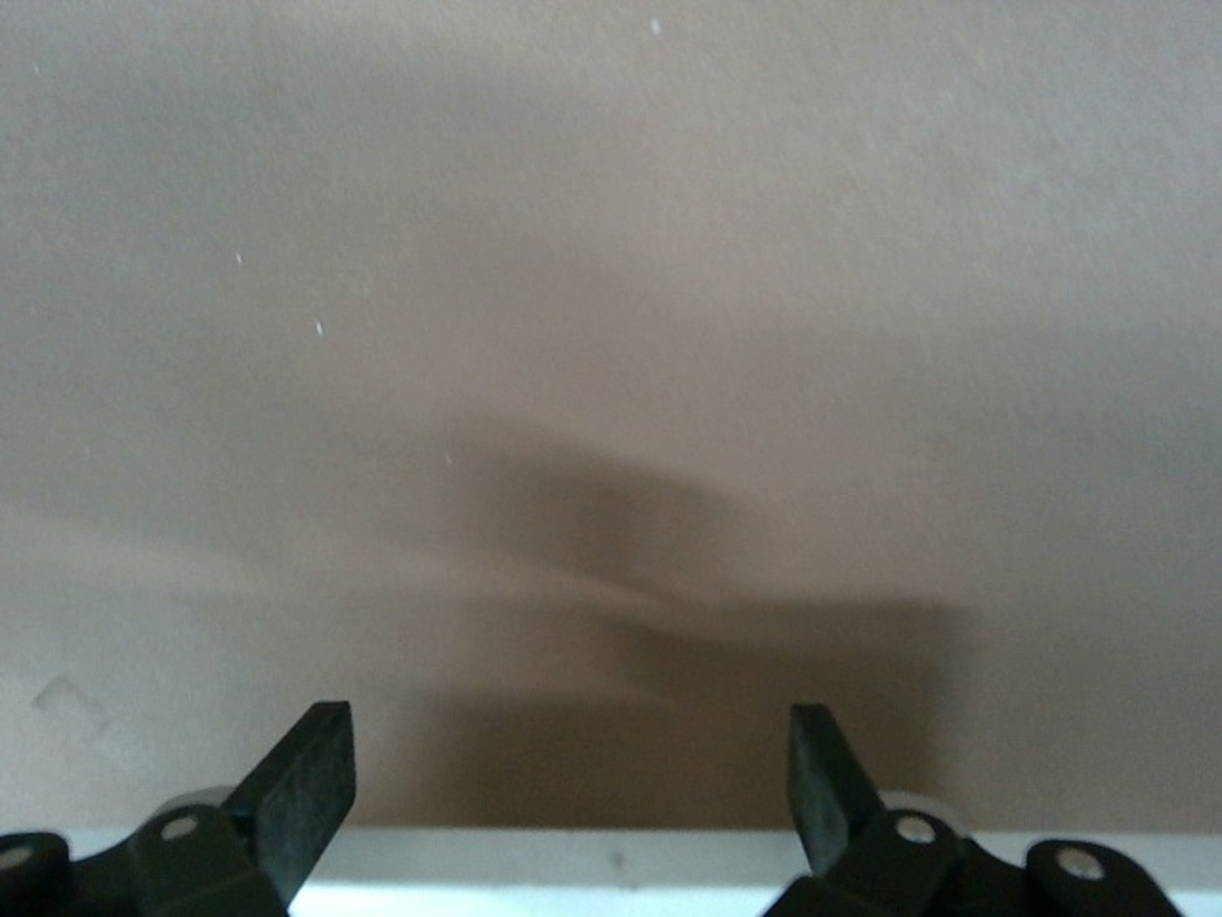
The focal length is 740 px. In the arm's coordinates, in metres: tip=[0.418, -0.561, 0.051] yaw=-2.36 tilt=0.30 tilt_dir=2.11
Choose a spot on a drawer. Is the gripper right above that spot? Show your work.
Drawer: pixel (573, 870)
Where the gripper would land: (596, 601)
Gap right in the image ≈ 0.001 m
Gap up in the image ≈ -0.023 m
Image right, in the arm's axes = (cos(yaw), sin(yaw)) = (cos(-2.36), sin(-2.36)) = (-0.710, -0.704)
Image up, in the arm's axes = (-sin(yaw), cos(yaw)) = (0.704, -0.710)
Move = gap right × image right + gap up × image up = 0.001 × (-0.710, -0.704) + (-0.023) × (0.704, -0.710) = (-0.017, 0.016) m
Target = tip + move = (0.418, -0.561) + (-0.017, 0.016) = (0.401, -0.545) m
Length of the move = √((-0.017)² + 0.016²) = 0.023 m
Lined up (within 0.02 m)? 0.023 ≥ 0.02, so no
